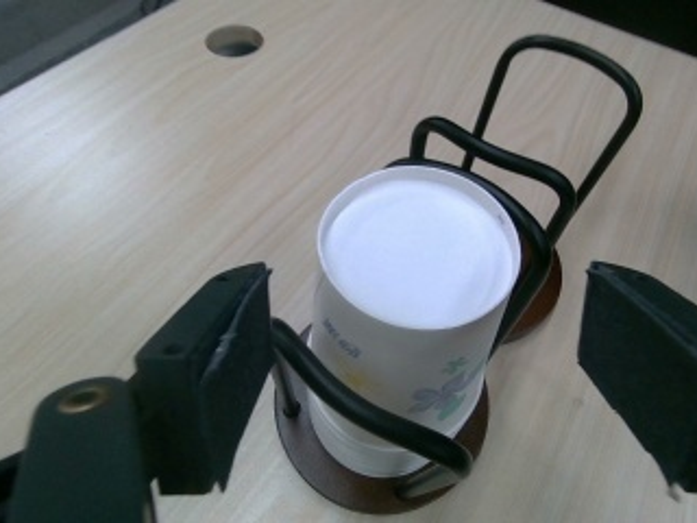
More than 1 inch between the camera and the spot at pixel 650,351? Yep.
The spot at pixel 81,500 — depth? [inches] About 2.0 inches.
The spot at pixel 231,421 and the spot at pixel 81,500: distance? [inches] About 1.2 inches.
